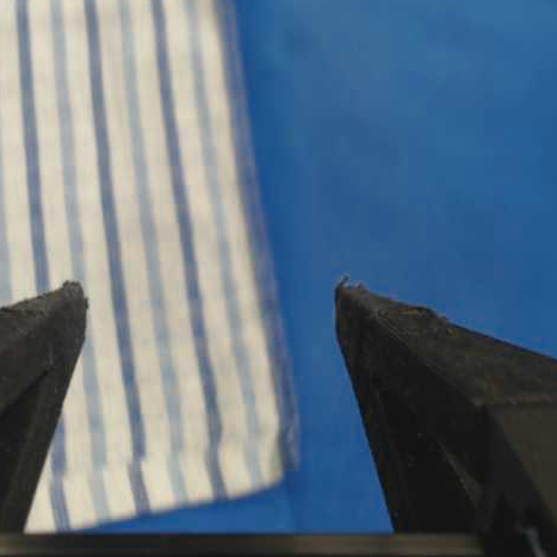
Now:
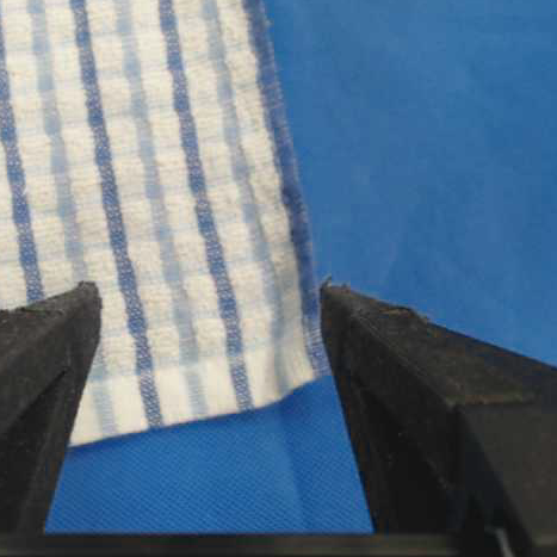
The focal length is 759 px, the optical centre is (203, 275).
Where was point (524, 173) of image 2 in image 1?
[503, 290]
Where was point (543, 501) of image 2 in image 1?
on the gripper
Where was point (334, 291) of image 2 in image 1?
on the gripper
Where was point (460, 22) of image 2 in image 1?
[448, 164]
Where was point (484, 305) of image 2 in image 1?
hidden
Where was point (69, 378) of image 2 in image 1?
on the gripper
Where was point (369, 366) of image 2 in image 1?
on the gripper
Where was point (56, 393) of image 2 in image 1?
on the gripper
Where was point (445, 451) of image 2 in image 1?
on the gripper
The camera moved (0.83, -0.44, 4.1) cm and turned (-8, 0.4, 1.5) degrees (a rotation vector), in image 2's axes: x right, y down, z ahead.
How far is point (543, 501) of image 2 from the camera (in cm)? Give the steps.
Same point in image 1: it moves with the camera, so can't triangulate
Depth ≈ 8.5 cm
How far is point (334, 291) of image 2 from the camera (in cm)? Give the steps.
Same point in image 1: it moves with the camera, so can't triangulate
Depth ≈ 16.0 cm
